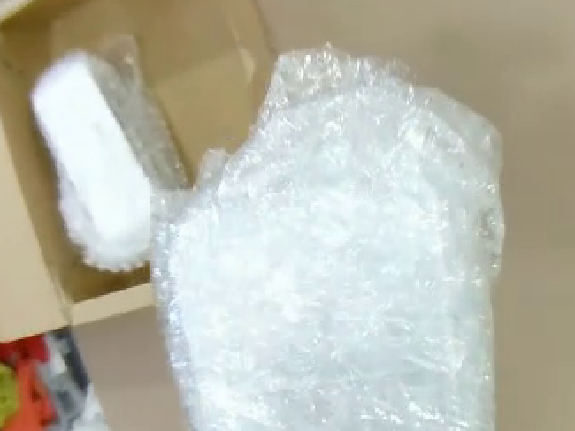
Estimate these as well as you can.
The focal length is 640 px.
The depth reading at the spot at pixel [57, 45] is 0.511 m.
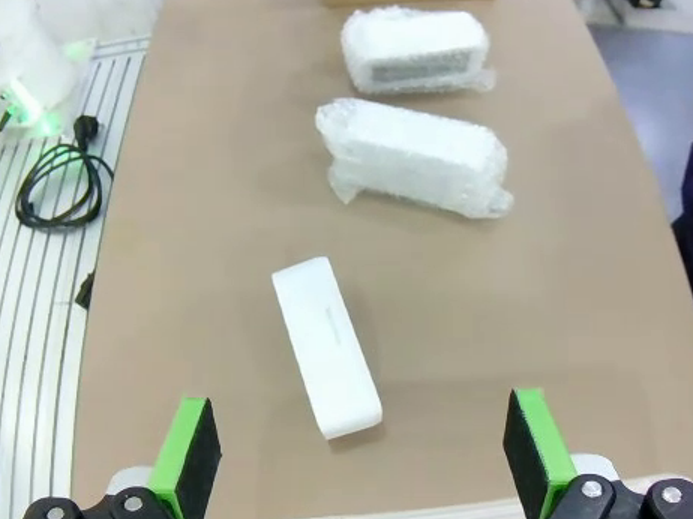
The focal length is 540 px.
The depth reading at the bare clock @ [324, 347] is 0.398 m.
